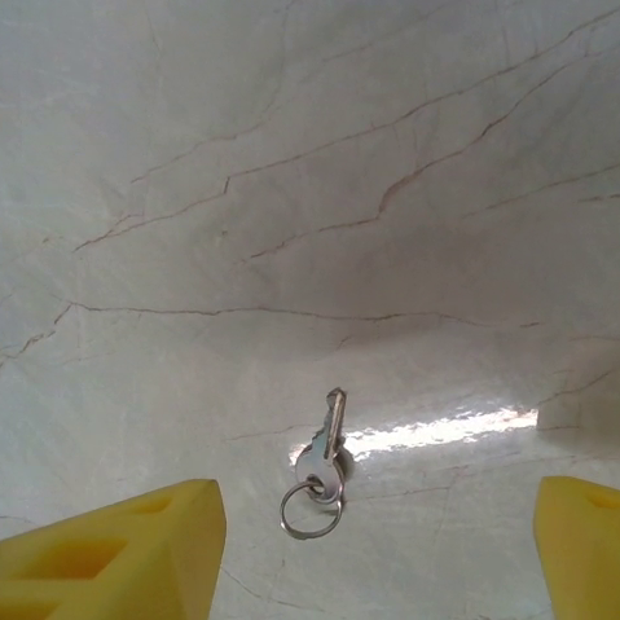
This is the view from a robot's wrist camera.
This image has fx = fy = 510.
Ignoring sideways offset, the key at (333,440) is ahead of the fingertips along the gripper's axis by 2.7 centimeters.
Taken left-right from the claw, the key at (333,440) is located 1.0 centimeters to the left.
